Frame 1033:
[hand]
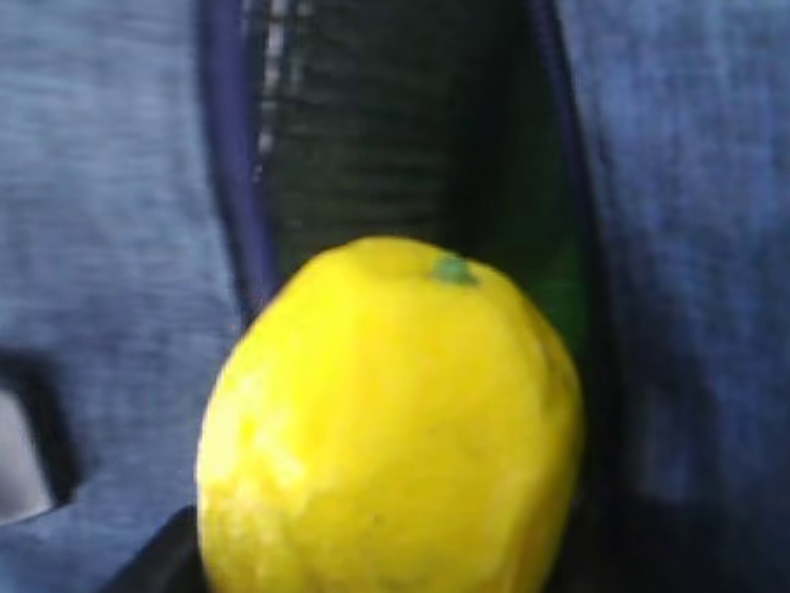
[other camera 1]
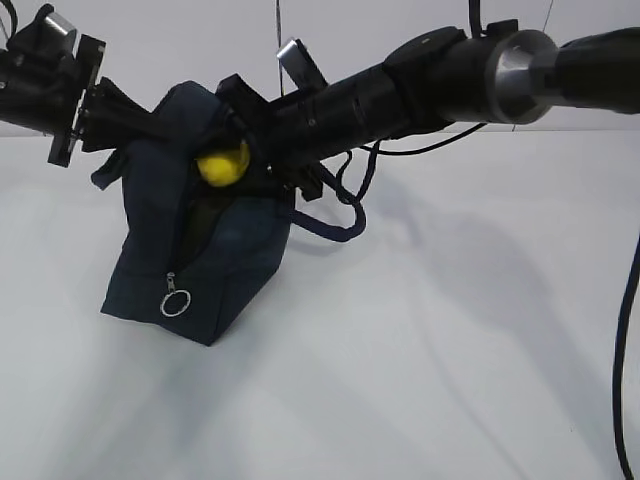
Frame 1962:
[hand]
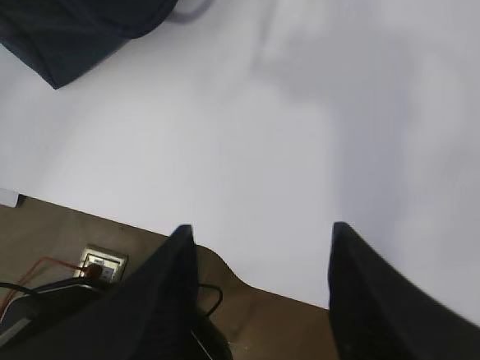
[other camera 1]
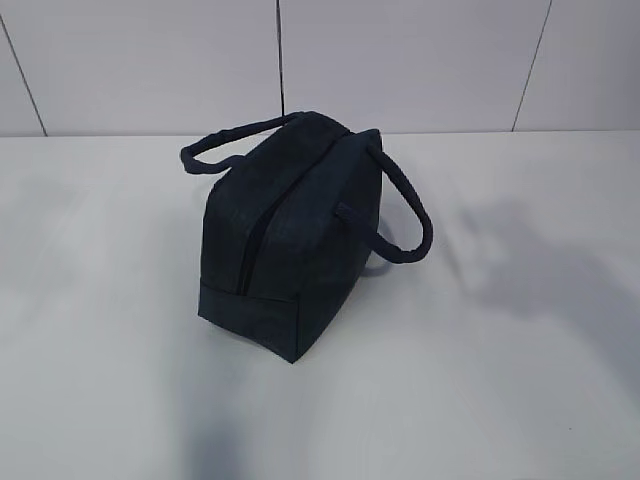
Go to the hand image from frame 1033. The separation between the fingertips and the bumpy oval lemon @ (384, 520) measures 35mm.
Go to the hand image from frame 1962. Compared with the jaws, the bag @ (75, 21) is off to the left.
